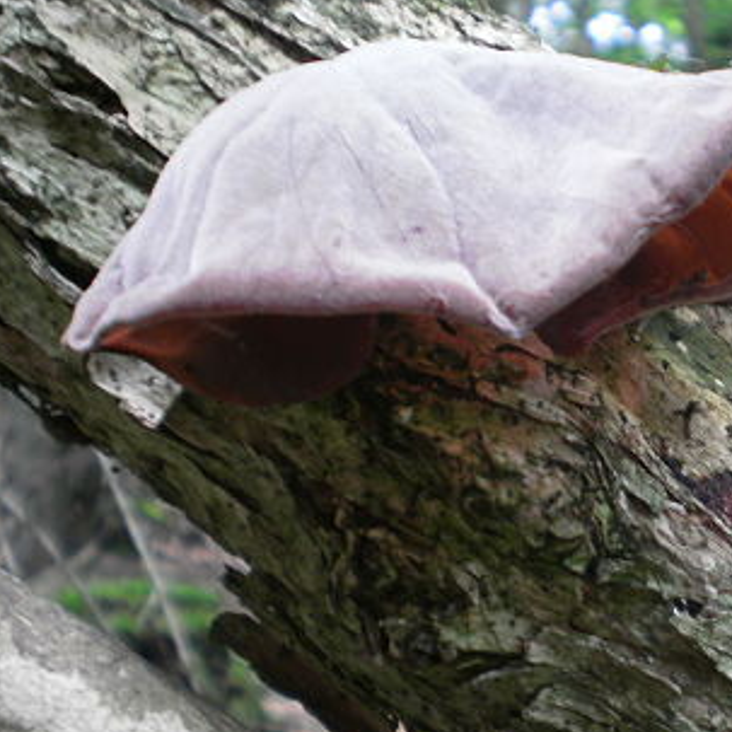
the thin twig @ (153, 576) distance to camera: 1708 millimetres.
